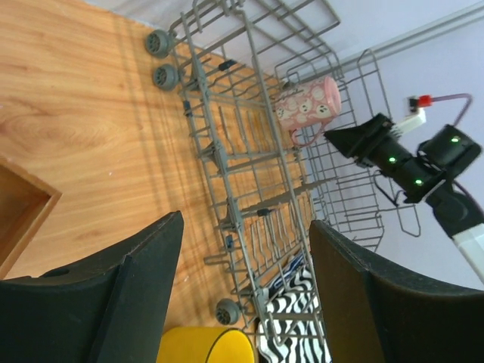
Find the left/right offset of the yellow cup located at 185,344 relative to the tips of the gripper. (in cm) Answer in JSON. Positive means left.
Answer:
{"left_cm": 6.1}
